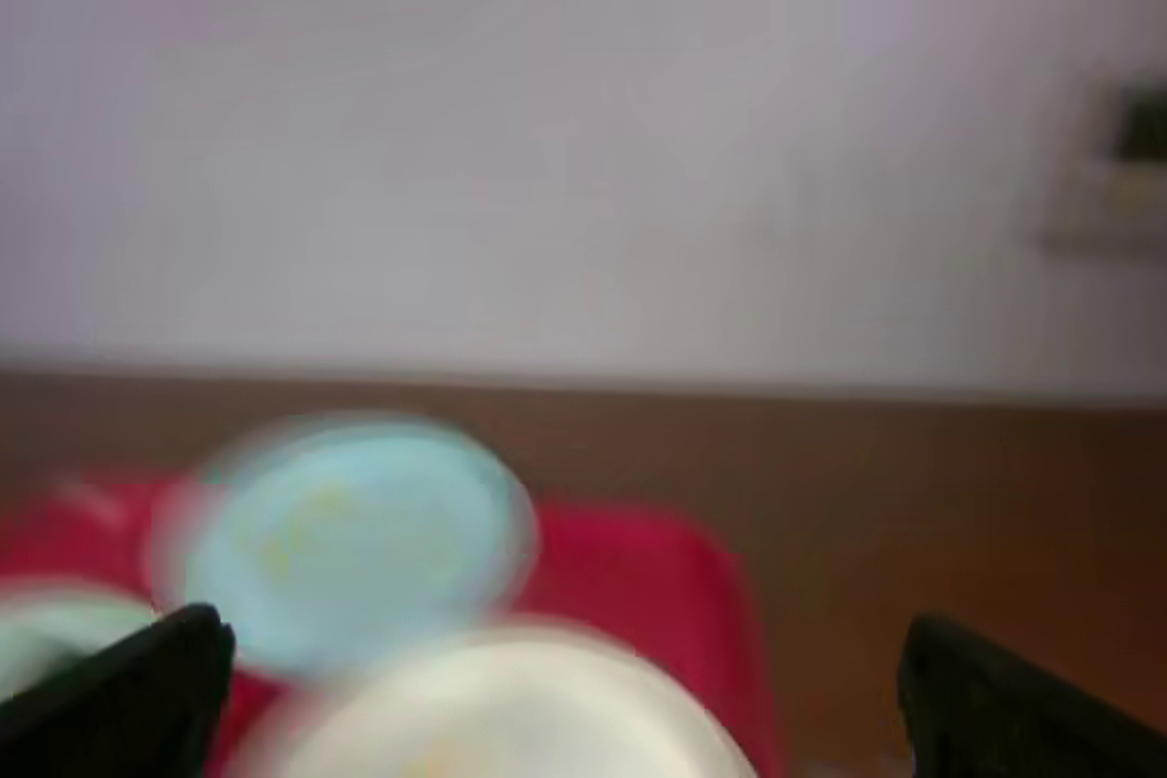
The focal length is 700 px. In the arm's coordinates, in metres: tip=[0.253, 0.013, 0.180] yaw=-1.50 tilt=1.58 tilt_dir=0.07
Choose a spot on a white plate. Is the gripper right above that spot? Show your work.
White plate: pixel (502, 703)
Where the gripper would land: below the picture
Offset right in the picture ≈ -0.027 m
Offset up in the picture ≈ 0.147 m
Picture right, in the arm's axes = (cos(yaw), sin(yaw)) = (cos(-1.50), sin(-1.50)) = (0.071, -0.997)
Picture up, in the arm's axes = (-sin(yaw), cos(yaw)) = (0.997, 0.071)
Move = offset right · picture right + offset up · picture up = -0.027 · (0.071, -0.997) + 0.147 · (0.997, 0.071) = (0.145, 0.037) m
Target = tip + move = (0.253, 0.013) + (0.145, 0.037) = (0.398, 0.050) m
Length of the move = √(0.145² + 0.037²) = 0.150 m
Lined up (within 0.02 m)? 0.150 ≥ 0.02, so no
